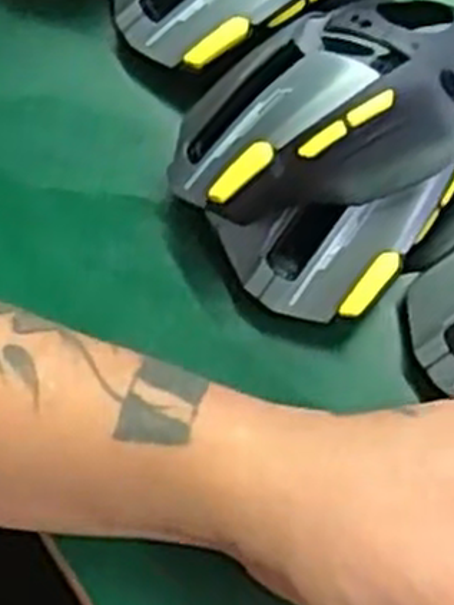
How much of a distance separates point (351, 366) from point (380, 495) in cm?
9.6

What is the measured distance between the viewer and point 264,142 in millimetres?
333

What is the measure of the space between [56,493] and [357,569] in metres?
0.10

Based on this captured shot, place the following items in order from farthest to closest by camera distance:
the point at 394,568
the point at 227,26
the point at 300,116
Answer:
the point at 227,26 → the point at 300,116 → the point at 394,568

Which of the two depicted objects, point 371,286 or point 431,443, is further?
point 371,286

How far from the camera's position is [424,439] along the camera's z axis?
29.9 centimetres

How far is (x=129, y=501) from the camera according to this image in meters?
0.32

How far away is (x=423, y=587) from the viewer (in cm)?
28.3

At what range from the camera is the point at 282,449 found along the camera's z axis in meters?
0.30

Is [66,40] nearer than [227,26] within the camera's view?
No

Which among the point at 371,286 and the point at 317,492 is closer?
the point at 317,492

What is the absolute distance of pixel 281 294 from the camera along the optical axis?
364 mm

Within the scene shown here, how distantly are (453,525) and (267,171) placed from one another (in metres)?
0.12

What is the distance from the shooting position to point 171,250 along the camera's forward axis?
38.6cm

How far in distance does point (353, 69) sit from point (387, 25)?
2.2 cm

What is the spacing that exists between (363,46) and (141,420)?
0.449ft

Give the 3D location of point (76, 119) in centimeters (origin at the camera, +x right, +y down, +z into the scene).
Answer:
(-5.8, -7.0, 40.3)

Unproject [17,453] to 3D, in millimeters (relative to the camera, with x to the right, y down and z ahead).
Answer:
(-61, 43, 320)

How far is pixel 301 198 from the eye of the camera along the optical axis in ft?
1.14

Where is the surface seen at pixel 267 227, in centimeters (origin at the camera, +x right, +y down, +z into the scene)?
(1.4, -2.6, 36.2)

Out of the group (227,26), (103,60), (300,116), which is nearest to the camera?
(300,116)

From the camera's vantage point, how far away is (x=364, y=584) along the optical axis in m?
0.29

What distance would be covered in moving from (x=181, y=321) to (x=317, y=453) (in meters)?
0.10
